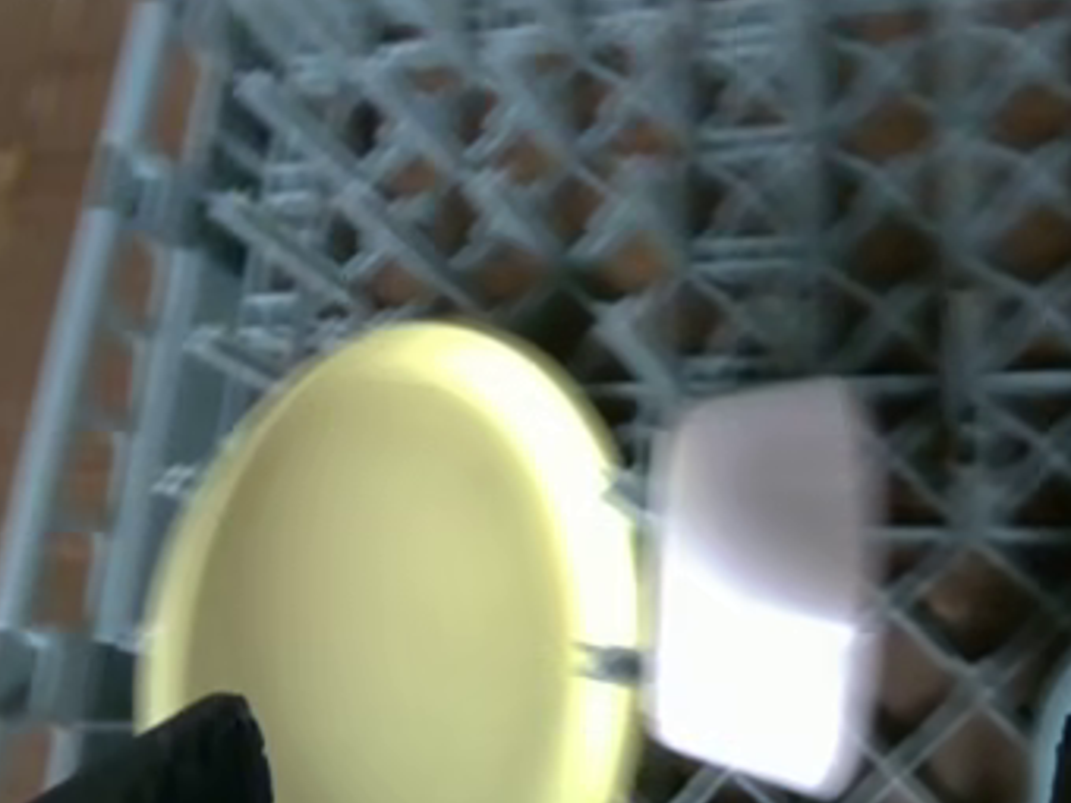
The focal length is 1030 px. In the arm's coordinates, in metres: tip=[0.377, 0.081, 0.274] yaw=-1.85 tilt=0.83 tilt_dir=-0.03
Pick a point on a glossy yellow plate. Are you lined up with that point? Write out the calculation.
Glossy yellow plate: pixel (395, 580)
Spot straight below the gripper: (825, 759)
Gap right in the image: about -0.122 m
Gap up in the image: about 0.048 m
Image right, in the arm's axes = (cos(yaw), sin(yaw)) = (cos(-1.85), sin(-1.85)) = (-0.276, -0.961)
Image up, in the arm's axes = (-sin(yaw), cos(yaw)) = (0.961, -0.276)
Move = gap right * image right + gap up * image up = -0.122 * (-0.276, -0.961) + 0.048 * (0.961, -0.276) = (0.080, 0.104) m
Target = tip + move = (0.377, 0.081) + (0.080, 0.104) = (0.457, 0.185) m
Length of the move = sqrt(0.080^2 + 0.104^2) = 0.131 m
Lined up (within 0.02 m)? 0.131 >= 0.02, so no
